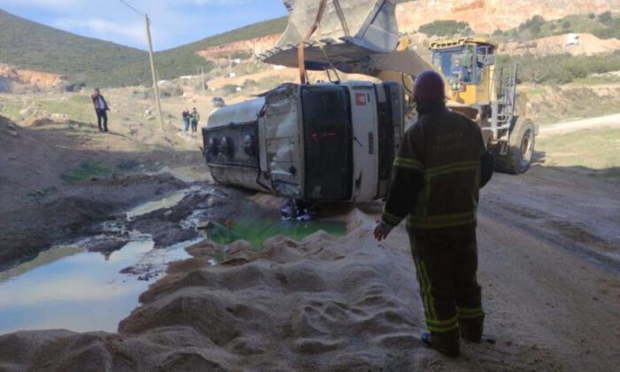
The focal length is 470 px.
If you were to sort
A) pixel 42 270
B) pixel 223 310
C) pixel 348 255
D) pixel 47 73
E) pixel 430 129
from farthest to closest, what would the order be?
pixel 47 73
pixel 42 270
pixel 348 255
pixel 223 310
pixel 430 129

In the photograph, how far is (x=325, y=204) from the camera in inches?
305

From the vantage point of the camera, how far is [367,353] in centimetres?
282

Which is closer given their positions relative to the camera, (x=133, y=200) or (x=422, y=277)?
(x=422, y=277)

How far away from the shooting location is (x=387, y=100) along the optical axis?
6562mm

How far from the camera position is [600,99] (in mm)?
33125

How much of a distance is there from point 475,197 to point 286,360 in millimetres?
1518

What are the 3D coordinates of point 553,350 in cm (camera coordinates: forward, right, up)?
(289, 149, -101)

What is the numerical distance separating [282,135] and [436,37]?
5274 centimetres

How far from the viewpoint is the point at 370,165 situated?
6547 mm

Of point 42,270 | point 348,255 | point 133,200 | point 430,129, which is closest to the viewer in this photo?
point 430,129

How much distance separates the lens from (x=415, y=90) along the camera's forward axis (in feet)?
9.46

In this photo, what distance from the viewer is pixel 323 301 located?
360 centimetres

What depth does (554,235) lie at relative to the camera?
247 inches

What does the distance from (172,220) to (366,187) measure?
3.46 meters

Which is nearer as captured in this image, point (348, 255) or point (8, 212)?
point (348, 255)

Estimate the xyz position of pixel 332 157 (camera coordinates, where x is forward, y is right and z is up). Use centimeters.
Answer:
(646, 31, 40)

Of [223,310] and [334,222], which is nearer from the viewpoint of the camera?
[223,310]

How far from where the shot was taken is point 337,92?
644 centimetres

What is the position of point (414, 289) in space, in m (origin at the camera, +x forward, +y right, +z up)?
(3.92, 0.87, -0.86)

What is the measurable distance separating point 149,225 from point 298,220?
2492 millimetres

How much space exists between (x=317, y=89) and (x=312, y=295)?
346 centimetres

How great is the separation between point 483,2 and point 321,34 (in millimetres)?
59338
